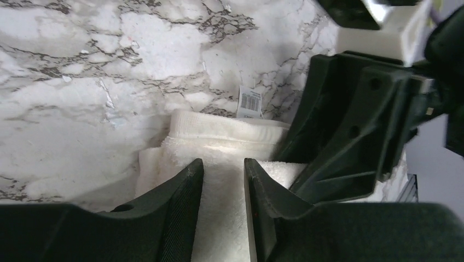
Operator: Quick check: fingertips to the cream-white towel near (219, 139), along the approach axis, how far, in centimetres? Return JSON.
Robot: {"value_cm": 2.6}
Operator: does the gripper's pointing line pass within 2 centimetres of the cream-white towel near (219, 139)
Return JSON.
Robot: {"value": true}
